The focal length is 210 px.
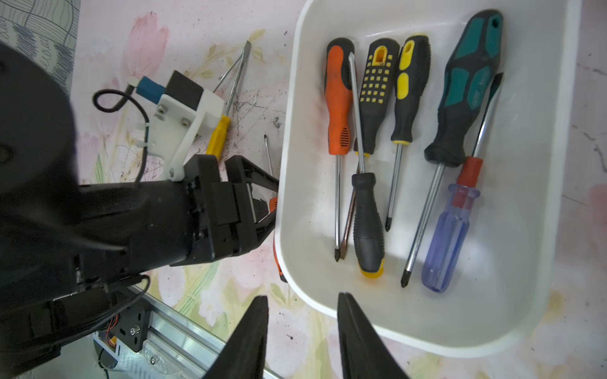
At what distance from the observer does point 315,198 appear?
21.7 cm

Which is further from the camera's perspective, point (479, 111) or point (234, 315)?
point (234, 315)

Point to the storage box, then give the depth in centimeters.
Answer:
(512, 279), 13.3 centimeters

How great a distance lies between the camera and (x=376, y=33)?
0.668 feet

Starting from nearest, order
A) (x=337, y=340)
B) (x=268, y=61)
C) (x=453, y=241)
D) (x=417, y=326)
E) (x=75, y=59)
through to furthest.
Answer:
(x=417, y=326)
(x=453, y=241)
(x=337, y=340)
(x=268, y=61)
(x=75, y=59)

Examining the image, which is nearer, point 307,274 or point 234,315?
point 307,274

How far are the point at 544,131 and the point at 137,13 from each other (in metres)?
0.563

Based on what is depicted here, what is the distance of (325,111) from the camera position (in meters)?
0.216

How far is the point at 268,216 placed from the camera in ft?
0.584

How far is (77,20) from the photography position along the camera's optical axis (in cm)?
49.1

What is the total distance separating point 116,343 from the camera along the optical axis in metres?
0.353

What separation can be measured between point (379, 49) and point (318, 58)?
0.053 metres

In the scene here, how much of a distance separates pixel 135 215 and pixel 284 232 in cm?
10.1

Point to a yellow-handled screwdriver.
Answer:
(218, 137)

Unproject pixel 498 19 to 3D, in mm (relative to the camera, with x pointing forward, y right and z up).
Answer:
(150, 141, 110)

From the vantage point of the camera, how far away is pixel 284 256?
0.173 metres

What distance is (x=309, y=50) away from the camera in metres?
0.183

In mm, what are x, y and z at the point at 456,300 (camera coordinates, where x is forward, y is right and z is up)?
(160, 118, -82)

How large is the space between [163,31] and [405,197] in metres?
0.430
